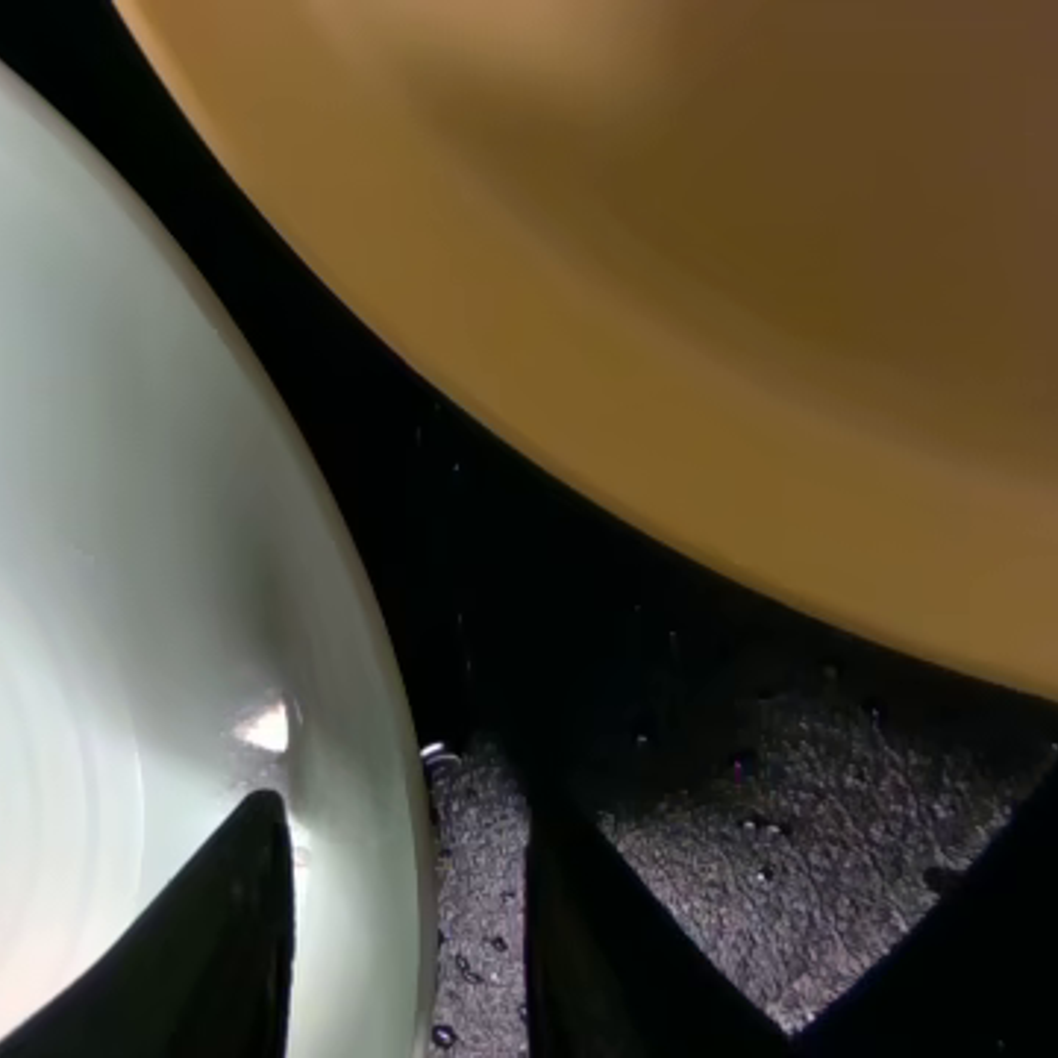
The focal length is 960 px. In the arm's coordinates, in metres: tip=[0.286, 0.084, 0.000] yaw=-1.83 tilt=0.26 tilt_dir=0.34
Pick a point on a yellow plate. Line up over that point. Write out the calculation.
Yellow plate: at (865, 268)
Spot straight below the gripper: (401, 851)
Gap right in the picture ~ 0.038 m
Gap up in the picture ~ 0.058 m
Picture right, in the arm's axes = (cos(yaw), sin(yaw)) = (cos(-1.83), sin(-1.83)) = (-0.256, -0.967)
Picture up, in the arm's axes = (-sin(yaw), cos(yaw)) = (0.967, -0.256)
Move = gap right * picture right + gap up * picture up = 0.038 * (-0.256, -0.967) + 0.058 * (0.967, -0.256) = (0.046, -0.052) m
New position = tip + move = (0.286, 0.084) + (0.046, -0.052) = (0.332, 0.032) m
Distance to move = sqrt(0.046**2 + (-0.052)**2) = 0.069 m
Lined up already (within 0.02 m)? 0.069 >= 0.02, so no
